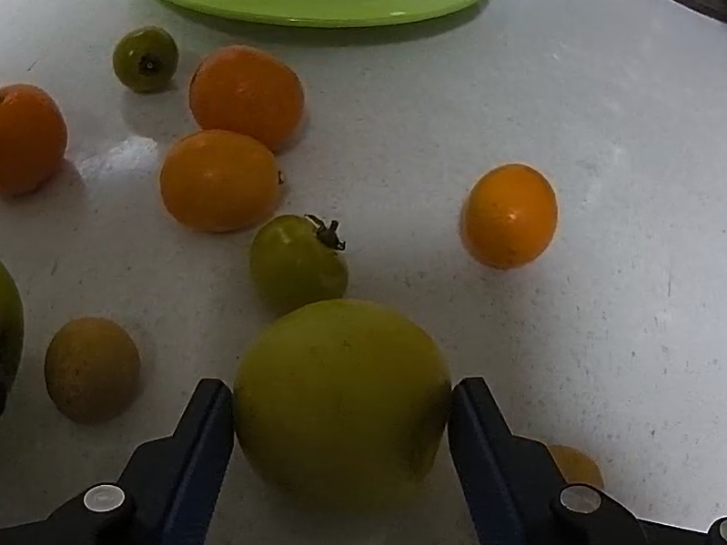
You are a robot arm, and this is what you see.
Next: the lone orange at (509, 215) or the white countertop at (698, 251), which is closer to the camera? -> lone orange
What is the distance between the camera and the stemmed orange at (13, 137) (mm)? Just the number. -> 166
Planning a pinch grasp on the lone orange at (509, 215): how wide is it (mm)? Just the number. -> 32
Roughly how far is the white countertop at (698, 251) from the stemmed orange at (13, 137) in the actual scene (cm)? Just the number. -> 26.6
